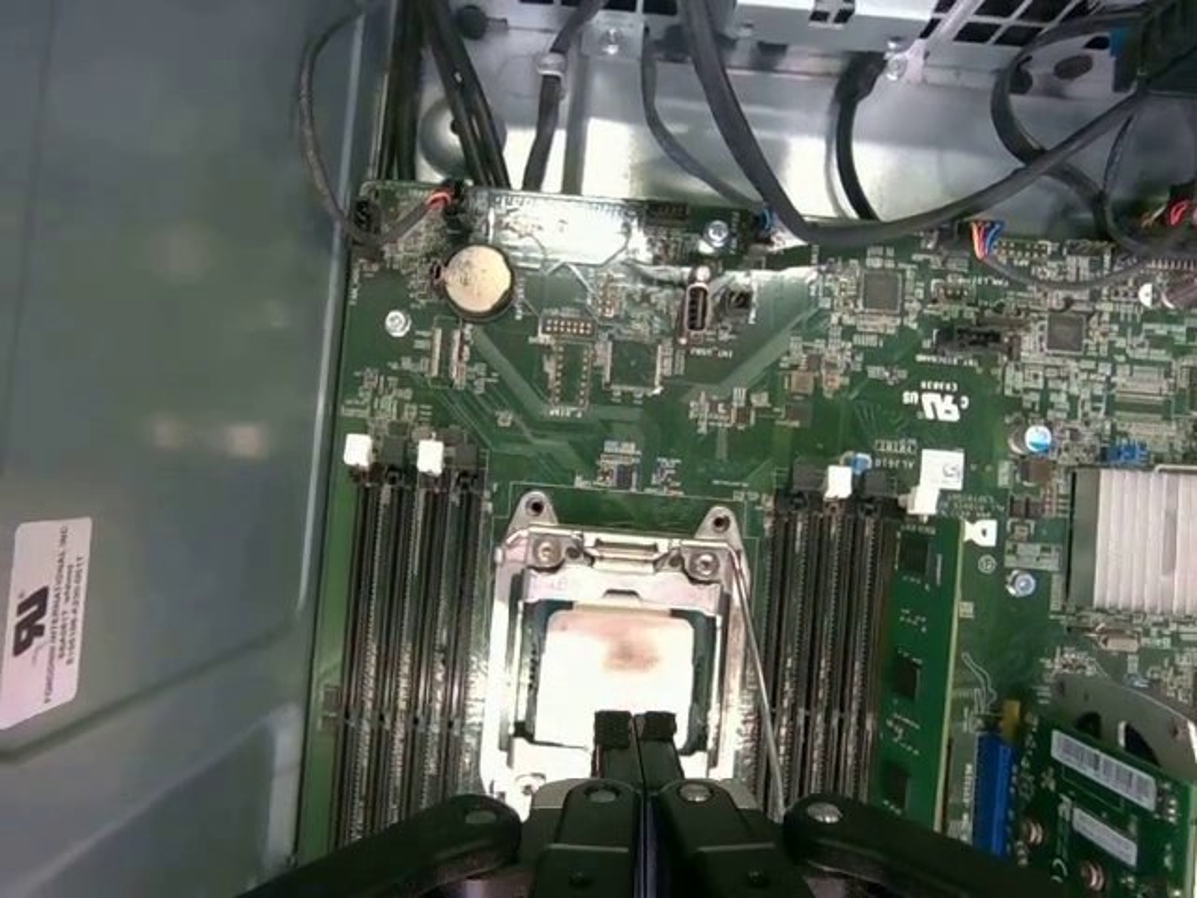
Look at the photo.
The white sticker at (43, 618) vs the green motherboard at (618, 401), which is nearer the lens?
The white sticker.
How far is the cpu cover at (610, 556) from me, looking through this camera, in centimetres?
Approx. 21.7 cm.
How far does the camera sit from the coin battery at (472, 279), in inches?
Approx. 8.6 in.
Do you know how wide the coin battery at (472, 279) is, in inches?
Approx. 0.8 in.
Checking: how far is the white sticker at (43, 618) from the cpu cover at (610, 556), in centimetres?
Approx. 13.7 cm.
